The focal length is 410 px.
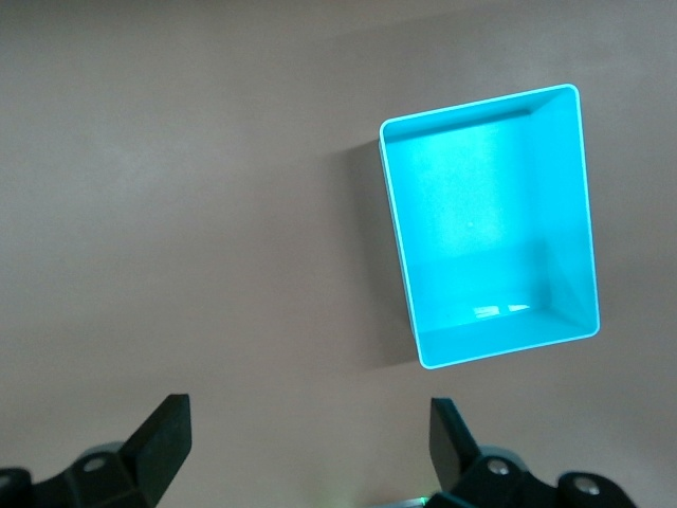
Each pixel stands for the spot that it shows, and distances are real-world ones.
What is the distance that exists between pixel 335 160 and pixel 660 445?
0.71m

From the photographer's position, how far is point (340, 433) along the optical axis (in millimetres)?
658

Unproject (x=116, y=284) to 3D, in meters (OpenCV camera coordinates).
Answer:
(-0.336, 0.043, 0.609)

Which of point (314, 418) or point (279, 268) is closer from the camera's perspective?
point (279, 268)

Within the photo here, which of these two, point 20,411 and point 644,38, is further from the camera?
point 20,411

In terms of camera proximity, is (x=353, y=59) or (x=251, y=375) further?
(x=251, y=375)

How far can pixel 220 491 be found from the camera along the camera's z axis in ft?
2.20

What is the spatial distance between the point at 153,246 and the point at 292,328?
23.9 cm

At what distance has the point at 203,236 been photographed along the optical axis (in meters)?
0.60

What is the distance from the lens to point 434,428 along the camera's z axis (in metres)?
0.14

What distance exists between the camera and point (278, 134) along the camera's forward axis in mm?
579

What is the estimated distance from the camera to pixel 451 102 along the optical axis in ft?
1.89

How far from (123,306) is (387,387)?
16.74 inches

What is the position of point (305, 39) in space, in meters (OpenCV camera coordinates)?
(-0.049, -0.297, 0.559)

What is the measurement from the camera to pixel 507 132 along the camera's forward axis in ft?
1.92

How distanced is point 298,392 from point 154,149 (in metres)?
0.42

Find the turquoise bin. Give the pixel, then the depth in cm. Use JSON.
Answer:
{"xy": [488, 224], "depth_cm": 60.8}

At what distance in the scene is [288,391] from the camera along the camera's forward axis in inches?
25.35
